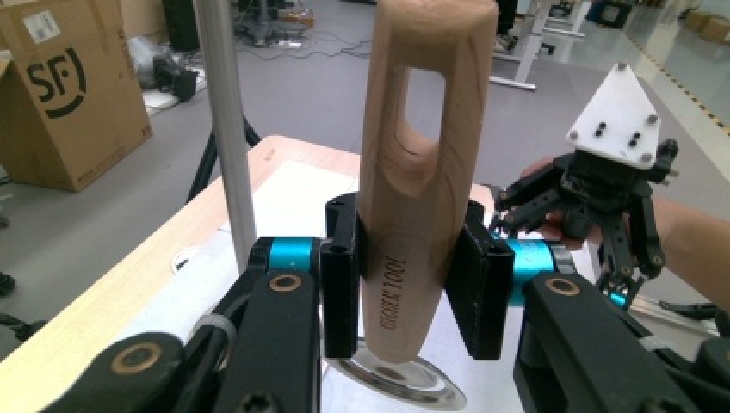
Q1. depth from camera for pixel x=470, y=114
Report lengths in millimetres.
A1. roughly 73 millimetres

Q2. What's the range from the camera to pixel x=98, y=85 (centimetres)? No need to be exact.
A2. roughly 146 centimetres

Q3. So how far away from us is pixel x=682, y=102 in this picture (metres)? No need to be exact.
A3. roughly 3.05 metres

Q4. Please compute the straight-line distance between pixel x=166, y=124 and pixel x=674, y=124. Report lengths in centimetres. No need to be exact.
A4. roughly 335 centimetres

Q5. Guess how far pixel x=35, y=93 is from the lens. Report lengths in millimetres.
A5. roughly 1224 millimetres

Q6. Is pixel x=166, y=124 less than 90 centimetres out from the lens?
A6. no

